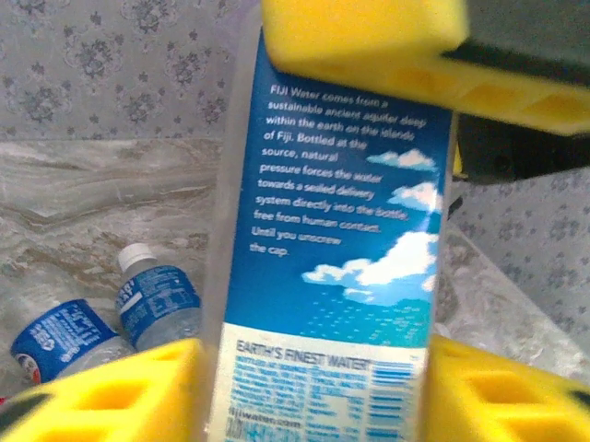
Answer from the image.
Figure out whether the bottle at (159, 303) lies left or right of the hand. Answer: left
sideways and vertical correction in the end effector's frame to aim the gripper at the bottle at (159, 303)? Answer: left by 4.5 inches and down by 4.3 inches
